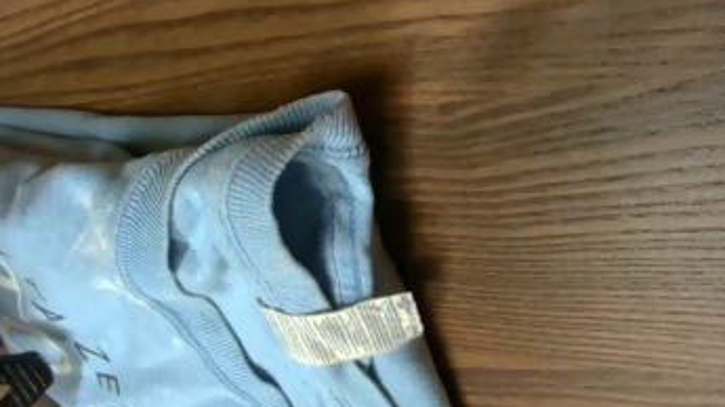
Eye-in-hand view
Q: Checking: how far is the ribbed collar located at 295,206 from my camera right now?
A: 18.2cm.
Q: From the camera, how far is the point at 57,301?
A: 25.5cm.
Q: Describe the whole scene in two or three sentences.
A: A light blue garment with ribbed edges and dark printed letters lies folded on a brown wood-grain surface. A worn, pale label covered in fine print sticks out from it. Part of a black ridged gripper finger shows at the lower left edge.
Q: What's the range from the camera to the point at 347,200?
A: 17.7cm.
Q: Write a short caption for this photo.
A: Folded light blue garment on wood-grain surface
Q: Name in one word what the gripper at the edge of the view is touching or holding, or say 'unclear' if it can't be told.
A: Unclear
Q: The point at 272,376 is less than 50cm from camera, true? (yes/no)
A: Yes.
